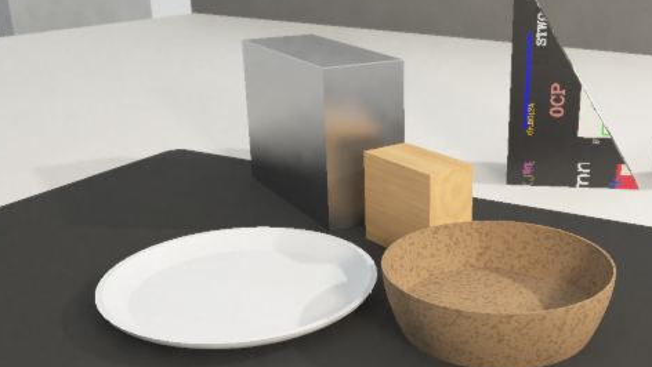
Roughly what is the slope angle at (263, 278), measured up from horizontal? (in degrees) 0
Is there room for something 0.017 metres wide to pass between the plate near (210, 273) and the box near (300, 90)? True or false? True.
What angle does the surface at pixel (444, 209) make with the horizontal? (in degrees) 90
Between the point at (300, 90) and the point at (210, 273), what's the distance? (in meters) 0.158
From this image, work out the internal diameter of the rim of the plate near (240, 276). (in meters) 0.160
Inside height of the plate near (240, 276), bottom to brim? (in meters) 0.010
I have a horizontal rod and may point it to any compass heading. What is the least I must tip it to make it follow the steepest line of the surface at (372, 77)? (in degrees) 90
